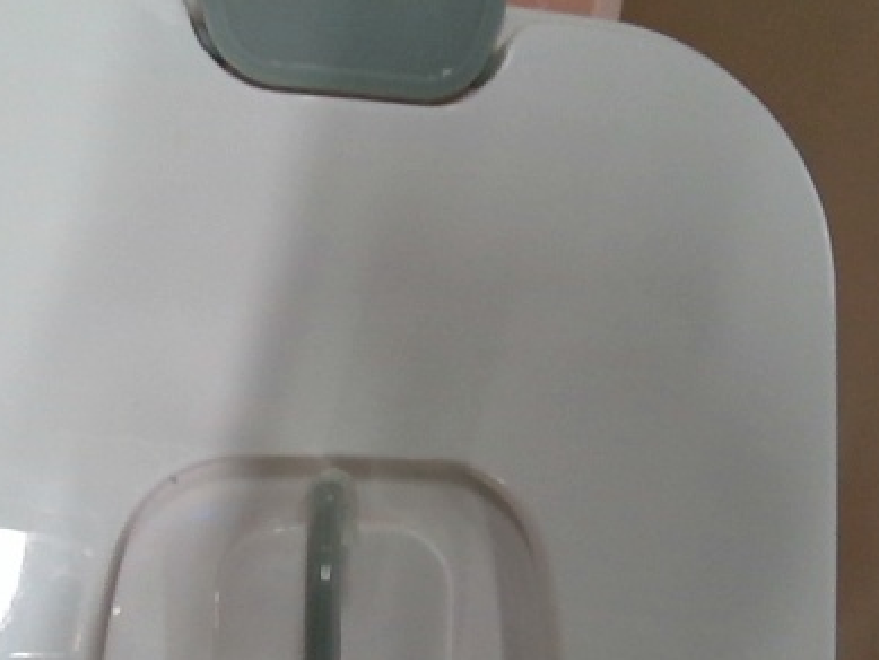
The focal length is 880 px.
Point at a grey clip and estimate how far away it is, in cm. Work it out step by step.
Pixel: (312, 19)
Edge pixels: (203, 3), (494, 43)
Size in pixels = √((494 - 203)² + (43 - 3)²) = 294 px
Actual size ≈ 5.6 cm
Distance from the camera = focal length · actual size / size in pixels = 880 · 5.6 / 294 = 16.8 cm
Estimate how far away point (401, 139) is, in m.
0.174
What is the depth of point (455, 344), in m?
0.184
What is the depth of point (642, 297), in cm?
18.1
